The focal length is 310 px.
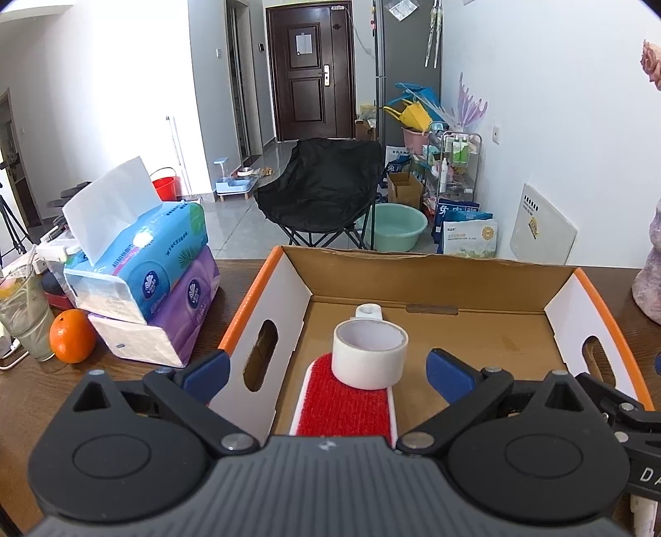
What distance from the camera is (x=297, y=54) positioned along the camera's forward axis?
11.375ft

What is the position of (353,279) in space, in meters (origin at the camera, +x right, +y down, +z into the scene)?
(0.025, 0.003, 0.314)

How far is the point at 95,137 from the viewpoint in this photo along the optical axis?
2103 mm

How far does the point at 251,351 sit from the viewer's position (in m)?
0.225

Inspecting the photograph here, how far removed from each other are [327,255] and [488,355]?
0.187 m

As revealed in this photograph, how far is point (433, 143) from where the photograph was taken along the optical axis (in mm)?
1726

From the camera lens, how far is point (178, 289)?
27.3 centimetres

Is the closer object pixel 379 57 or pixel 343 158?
pixel 343 158

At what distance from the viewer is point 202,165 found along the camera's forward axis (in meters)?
2.329

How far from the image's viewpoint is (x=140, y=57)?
1692 mm

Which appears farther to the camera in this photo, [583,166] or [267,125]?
[267,125]

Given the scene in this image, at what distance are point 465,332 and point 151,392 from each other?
11.36 inches

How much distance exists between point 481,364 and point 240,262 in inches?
12.72

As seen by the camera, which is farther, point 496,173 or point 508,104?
point 496,173

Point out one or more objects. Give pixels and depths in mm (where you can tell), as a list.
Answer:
- open cardboard box (475, 289): 296 mm
- dark wooden table (37, 393)
- lint brush (345, 407): 153 mm
- drink (25, 314)

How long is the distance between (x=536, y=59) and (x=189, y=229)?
4.610ft

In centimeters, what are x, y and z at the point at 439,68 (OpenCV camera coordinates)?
(95.6, -178.5, 210.4)

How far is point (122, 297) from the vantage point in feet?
0.685
